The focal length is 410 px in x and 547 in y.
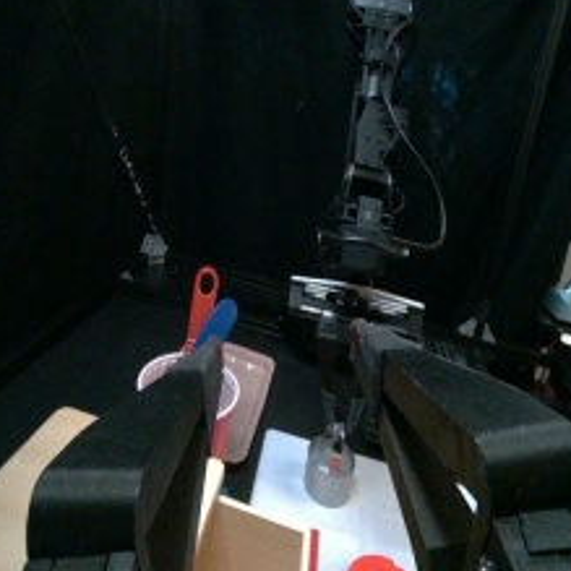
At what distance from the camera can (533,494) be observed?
60mm

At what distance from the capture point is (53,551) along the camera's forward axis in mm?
58

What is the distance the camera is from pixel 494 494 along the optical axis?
0.196 ft

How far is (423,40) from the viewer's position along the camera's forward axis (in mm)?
781

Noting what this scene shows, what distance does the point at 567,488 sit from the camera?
0.060 metres

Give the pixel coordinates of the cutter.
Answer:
[332, 475]

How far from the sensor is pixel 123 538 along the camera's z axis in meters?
0.058
